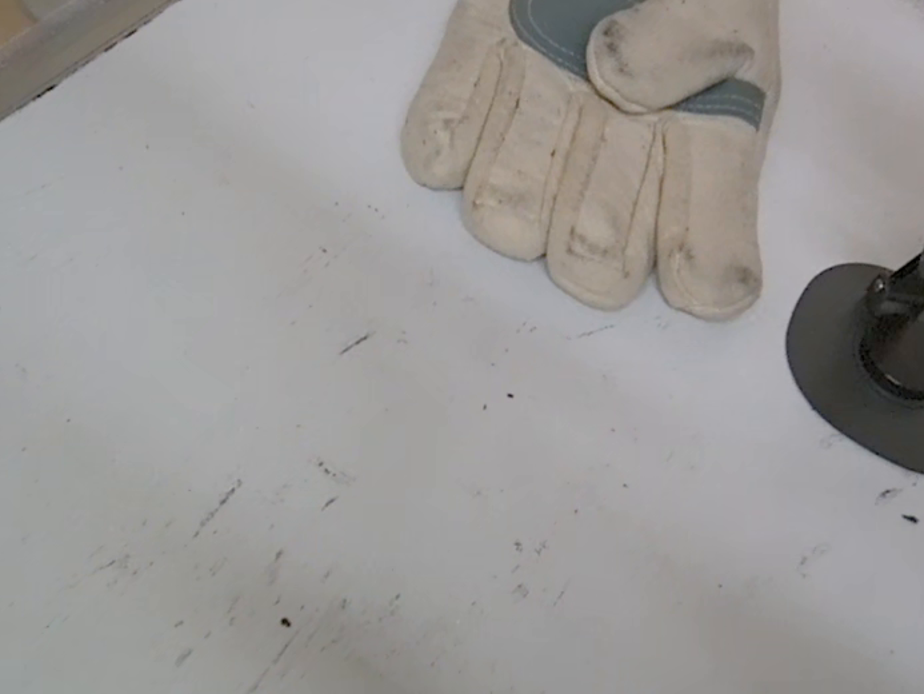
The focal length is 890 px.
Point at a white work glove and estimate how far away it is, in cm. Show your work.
Pixel: (592, 107)
Endpoints: (444, 40), (769, 114)
Size in the image = √((769 - 444)² + (114 - 40)²) = 333 px
Actual size ≈ 13.1 cm
Depth = focal length · actual size / size in the image = 890 · 13.1 / 333 = 35.0 cm
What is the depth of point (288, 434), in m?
0.27
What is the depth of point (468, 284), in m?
0.31
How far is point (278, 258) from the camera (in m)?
0.30
